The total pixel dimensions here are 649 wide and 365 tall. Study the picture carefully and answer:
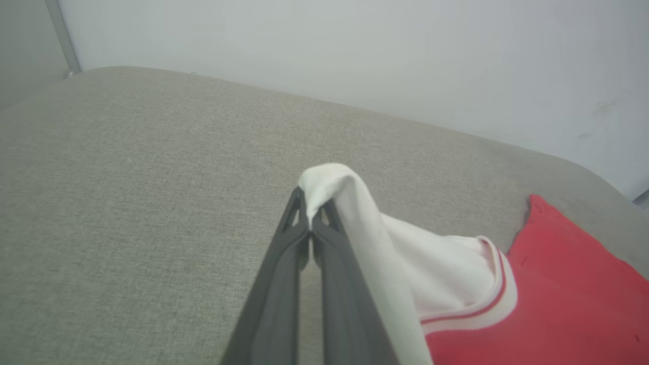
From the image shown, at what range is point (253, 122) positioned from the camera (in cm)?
33.6

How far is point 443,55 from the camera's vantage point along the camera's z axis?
0.57 meters

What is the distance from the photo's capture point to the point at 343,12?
1.664 ft

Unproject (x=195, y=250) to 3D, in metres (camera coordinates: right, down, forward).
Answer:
(-0.099, 0.052, 0.192)

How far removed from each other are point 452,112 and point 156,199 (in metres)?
0.69

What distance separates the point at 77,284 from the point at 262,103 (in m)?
0.31

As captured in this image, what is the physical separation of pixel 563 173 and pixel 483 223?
0.33 m

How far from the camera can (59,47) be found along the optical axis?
0.51 meters

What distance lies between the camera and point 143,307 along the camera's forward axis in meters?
0.16

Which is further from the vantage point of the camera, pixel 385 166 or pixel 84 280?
pixel 385 166

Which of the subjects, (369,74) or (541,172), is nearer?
(541,172)

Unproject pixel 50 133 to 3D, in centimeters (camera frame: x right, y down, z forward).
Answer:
(-28.8, -5.2, 24.6)

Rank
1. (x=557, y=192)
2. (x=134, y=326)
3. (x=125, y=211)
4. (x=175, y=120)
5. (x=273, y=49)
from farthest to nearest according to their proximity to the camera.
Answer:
(x=273, y=49), (x=557, y=192), (x=175, y=120), (x=125, y=211), (x=134, y=326)

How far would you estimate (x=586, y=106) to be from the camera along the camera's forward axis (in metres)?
0.66

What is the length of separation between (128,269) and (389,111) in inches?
24.64

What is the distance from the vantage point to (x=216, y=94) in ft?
1.25

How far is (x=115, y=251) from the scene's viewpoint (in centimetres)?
17.8

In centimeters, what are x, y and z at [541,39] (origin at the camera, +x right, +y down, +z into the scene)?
(50.1, -32.9, 54.5)

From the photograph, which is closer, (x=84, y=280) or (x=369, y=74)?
(x=84, y=280)

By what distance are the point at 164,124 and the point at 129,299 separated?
0.668ft

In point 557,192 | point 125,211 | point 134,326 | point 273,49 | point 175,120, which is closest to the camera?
point 134,326

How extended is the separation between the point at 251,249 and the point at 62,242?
136 millimetres

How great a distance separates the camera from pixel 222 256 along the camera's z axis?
0.19 metres
